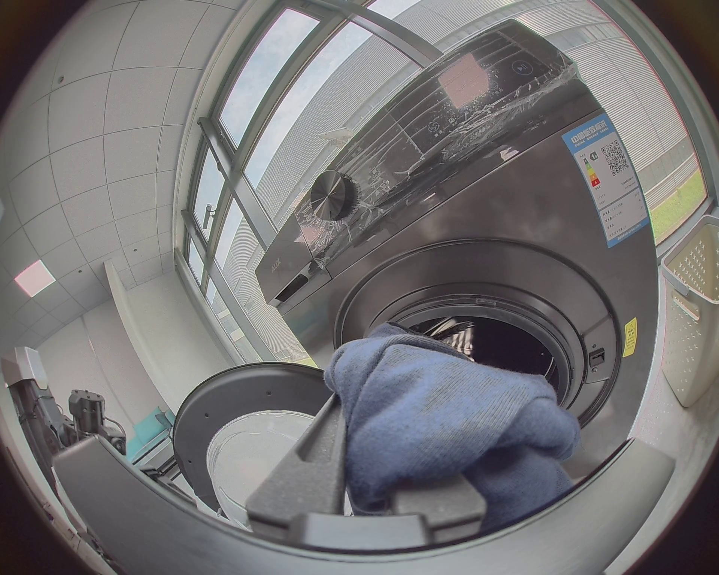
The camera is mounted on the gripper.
How far back from the lens is the spot at pixel [288, 149]? -> About 109.1cm
What depth does the camera see the spot at pixel [290, 132] at? -> About 102.8cm
how much deeper in the frame is the spot at pixel [264, 272] than the spot at pixel [475, 225] -> About 21.2cm
